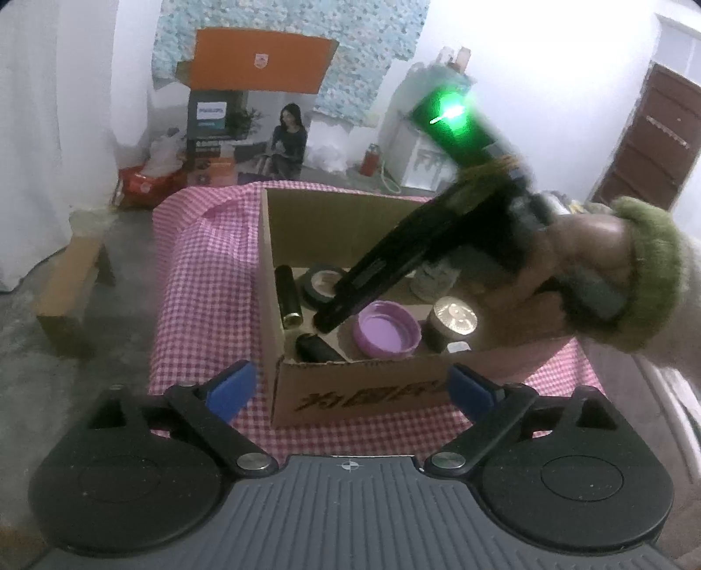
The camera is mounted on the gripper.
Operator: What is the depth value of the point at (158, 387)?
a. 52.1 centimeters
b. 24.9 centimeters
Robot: b
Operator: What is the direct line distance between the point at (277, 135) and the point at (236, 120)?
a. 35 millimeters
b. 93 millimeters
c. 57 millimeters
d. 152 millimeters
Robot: d
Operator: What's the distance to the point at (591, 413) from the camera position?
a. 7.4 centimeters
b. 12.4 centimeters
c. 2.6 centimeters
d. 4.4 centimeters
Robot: a
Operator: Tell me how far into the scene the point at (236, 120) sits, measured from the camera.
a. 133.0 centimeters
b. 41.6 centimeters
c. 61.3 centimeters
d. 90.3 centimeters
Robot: d
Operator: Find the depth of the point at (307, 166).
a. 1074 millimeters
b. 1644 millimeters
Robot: b
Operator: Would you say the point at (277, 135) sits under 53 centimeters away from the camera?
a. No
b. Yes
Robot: a
